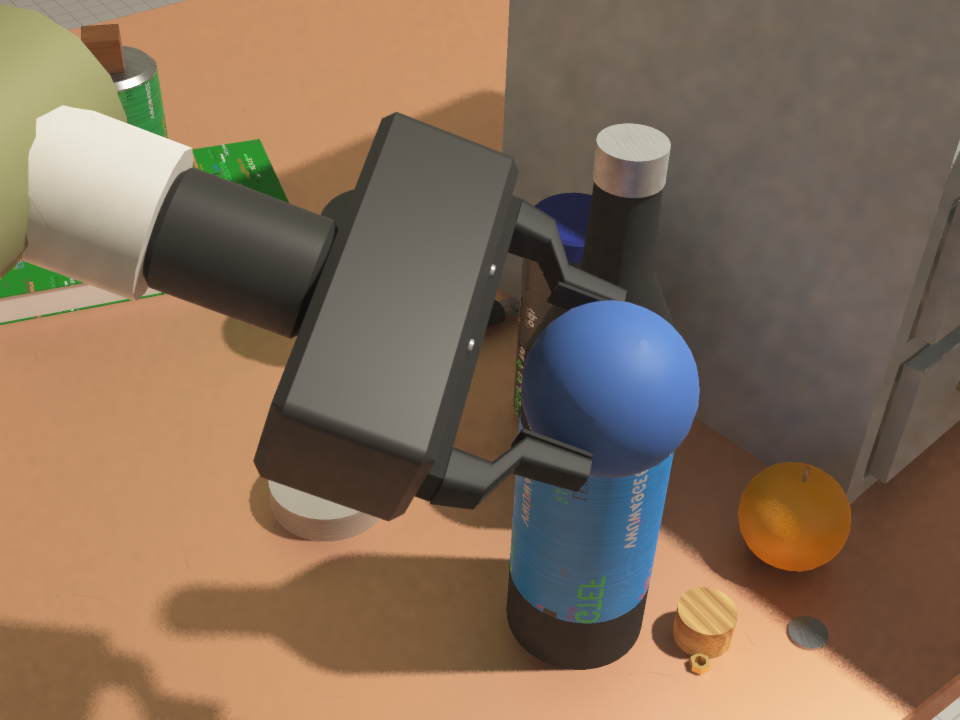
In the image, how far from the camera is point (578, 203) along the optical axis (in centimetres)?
73.2

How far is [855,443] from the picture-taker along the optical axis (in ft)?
2.375

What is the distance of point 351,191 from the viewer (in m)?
0.819

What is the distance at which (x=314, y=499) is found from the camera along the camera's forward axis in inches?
28.62

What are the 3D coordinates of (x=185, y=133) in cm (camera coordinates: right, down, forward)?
(-25.8, -19.8, 108.2)

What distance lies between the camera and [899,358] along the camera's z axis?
68.9 centimetres

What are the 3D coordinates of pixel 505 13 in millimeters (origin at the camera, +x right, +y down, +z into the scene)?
(27, -362, 1289)

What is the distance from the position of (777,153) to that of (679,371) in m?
0.282

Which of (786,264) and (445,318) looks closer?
(445,318)

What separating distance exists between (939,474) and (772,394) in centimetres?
12.8

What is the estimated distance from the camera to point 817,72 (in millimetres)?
633

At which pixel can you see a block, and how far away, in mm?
(105, 46), 842 mm

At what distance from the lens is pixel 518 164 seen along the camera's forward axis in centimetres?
84.4

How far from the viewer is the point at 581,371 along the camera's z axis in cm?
42.9

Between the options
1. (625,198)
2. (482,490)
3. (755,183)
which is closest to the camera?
(482,490)

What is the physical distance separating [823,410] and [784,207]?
128mm

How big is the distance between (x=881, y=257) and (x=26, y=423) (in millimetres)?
533

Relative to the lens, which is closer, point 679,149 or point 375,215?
point 375,215

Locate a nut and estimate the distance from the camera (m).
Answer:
[701,659], 0.668 m
